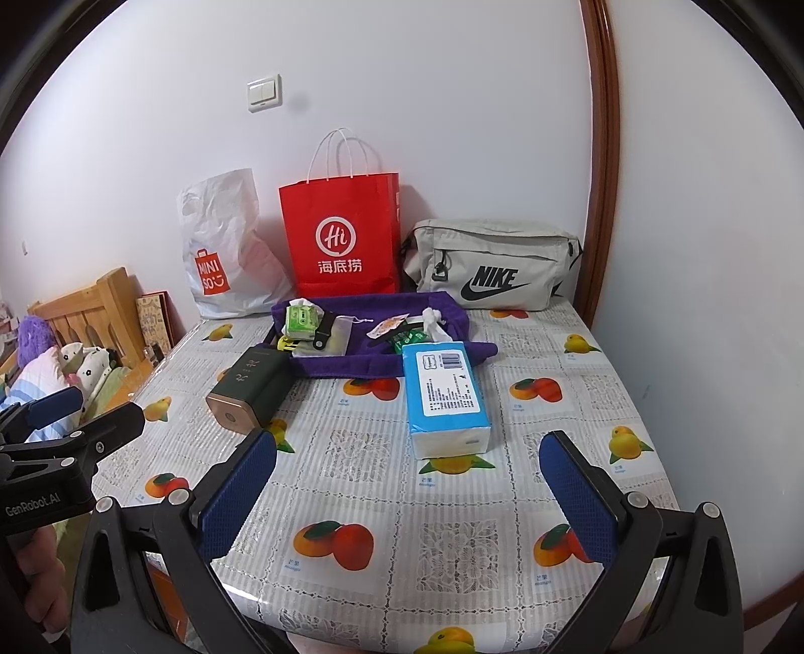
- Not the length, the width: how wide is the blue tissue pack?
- about 87 mm
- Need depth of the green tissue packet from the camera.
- about 501 mm
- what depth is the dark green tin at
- about 365 mm
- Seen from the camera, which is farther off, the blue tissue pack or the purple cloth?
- the purple cloth
